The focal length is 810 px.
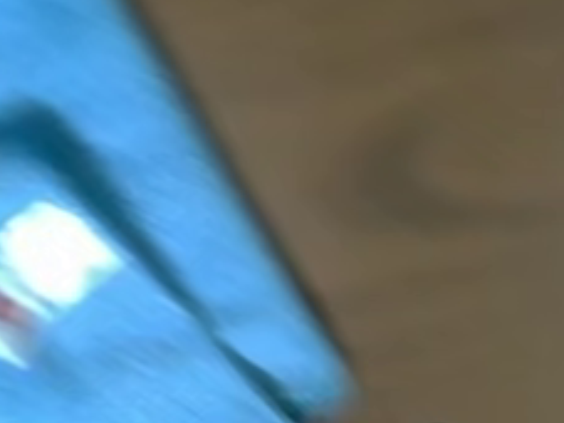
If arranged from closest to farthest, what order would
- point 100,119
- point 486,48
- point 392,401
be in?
point 100,119
point 486,48
point 392,401

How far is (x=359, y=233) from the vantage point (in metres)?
0.241

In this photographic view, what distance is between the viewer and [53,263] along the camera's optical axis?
22.0 cm

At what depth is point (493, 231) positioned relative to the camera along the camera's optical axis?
251 mm

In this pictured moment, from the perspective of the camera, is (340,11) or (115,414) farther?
(115,414)

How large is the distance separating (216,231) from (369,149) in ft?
0.163

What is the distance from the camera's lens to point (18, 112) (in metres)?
0.206

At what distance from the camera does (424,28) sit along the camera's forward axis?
22.6 cm

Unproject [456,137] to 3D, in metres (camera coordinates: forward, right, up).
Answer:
(0.239, 0.050, 0.022)

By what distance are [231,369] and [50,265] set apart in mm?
63

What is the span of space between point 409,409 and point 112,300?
4.07 inches

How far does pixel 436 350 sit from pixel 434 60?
91 mm

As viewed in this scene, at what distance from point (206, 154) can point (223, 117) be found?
0.037 feet

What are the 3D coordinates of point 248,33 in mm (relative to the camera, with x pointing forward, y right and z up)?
(215, -9, 48)

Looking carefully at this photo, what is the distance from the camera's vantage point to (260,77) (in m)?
0.220

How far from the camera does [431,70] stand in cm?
23.1

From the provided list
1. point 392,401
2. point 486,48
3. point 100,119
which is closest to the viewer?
point 100,119

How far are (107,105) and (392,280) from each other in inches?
3.97

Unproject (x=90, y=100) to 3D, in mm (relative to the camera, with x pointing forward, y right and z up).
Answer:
(209, -51, 30)

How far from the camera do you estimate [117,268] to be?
8.89 inches

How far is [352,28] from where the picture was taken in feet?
0.726

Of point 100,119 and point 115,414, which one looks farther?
point 115,414
